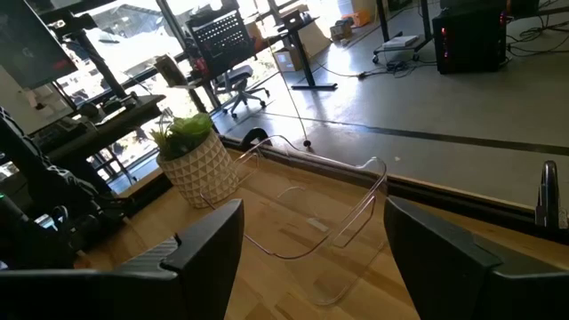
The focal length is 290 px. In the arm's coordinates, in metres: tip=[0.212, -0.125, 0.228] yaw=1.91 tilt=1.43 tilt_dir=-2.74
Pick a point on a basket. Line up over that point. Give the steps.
Basket: at (315, 226)
Spot straight below the gripper: below the image
Error right in the image ≈ -0.061 m
Error up in the image ≈ 0.256 m
Image right, in the arm's axes = (cos(yaw), sin(yaw)) = (cos(1.91), sin(1.91)) = (-0.333, 0.943)
Image up, in the arm's axes = (-sin(yaw), cos(yaw)) = (-0.943, -0.333)
Move = error right * image right + error up * image up = -0.061 * (-0.333, 0.943) + 0.256 * (-0.943, -0.333) = (-0.221, -0.143) m
Goal = tip + move = (0.212, -0.125) + (-0.221, -0.143) = (-0.009, -0.268) m
Length of the move = sqrt((-0.221)^2 + (-0.143)^2) = 0.263 m
Lined up already (within 0.02 m)? 0.263 >= 0.02, so no
